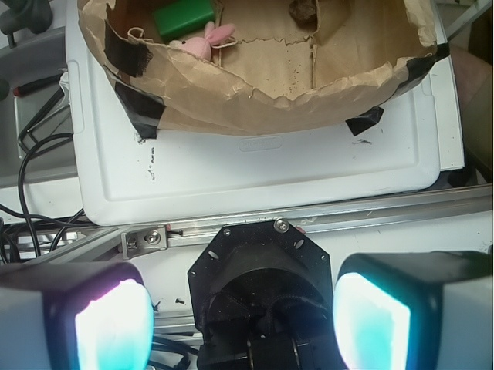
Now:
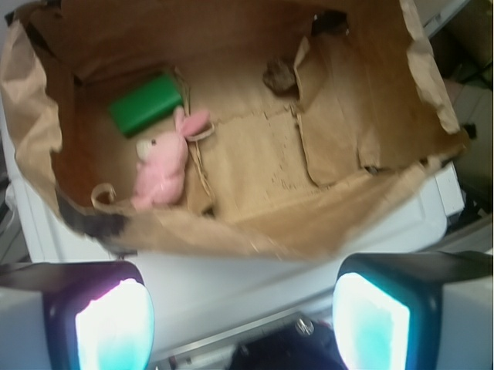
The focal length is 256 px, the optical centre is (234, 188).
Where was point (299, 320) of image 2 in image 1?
[279, 220]
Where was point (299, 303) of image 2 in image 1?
[282, 209]
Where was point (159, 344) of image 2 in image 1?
[161, 215]
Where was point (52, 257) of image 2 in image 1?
[89, 131]
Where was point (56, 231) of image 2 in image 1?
[96, 111]
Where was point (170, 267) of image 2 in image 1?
[181, 156]
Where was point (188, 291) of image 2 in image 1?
[192, 178]
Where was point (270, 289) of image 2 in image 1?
[260, 190]
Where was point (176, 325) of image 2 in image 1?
[177, 203]
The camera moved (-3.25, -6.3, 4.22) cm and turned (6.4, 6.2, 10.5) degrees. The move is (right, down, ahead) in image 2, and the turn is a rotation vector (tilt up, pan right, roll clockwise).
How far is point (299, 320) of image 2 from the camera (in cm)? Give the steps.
In image 1: (279, 220)
Lens distortion: small
Corrected for the turn = (279, 220) rotated by (-6.4, -6.2, -10.5) degrees = (259, 242)
Shift in y = 242 - 320 = -78 px
Pixels from centre = 242 - 188 = 54 px
Depth = (focal length · move down - pixels from centre · move ahead) / shift = (256 · (-6.3) - 54 · 4.22) / (-78) = (-1612.8 - 227.88) / (-78) = -1840.68 / (-78) = 23.6 cm
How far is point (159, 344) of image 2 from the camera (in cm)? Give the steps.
In image 1: (161, 215)
Lens distortion: too large to triangulate
Estimated depth ≈ 22.1 cm
